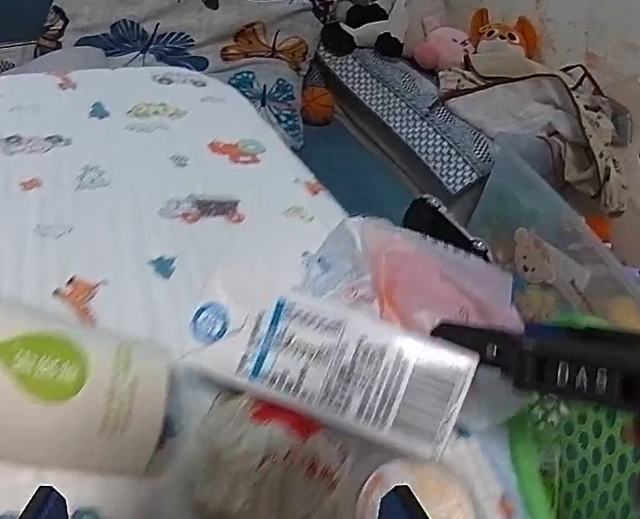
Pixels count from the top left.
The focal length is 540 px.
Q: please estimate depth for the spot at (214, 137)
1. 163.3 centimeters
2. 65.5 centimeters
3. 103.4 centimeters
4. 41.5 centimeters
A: 4
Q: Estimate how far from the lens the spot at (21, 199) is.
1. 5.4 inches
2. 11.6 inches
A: 2
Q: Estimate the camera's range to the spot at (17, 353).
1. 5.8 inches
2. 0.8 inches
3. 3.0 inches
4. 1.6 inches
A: 1
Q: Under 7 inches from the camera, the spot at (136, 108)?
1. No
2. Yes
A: 1
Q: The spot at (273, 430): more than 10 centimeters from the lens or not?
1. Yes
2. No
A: 1
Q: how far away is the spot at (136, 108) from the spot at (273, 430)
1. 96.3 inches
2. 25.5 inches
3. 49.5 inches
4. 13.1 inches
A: 4
